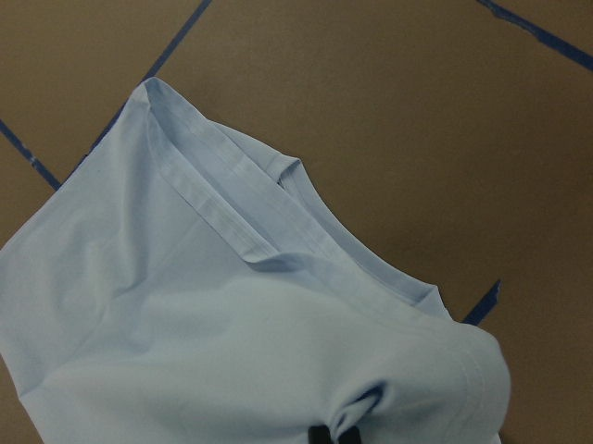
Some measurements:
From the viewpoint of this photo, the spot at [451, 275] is 13.4 in away.
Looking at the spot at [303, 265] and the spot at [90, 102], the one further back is the spot at [90, 102].
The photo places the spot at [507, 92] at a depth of 13.8 in.
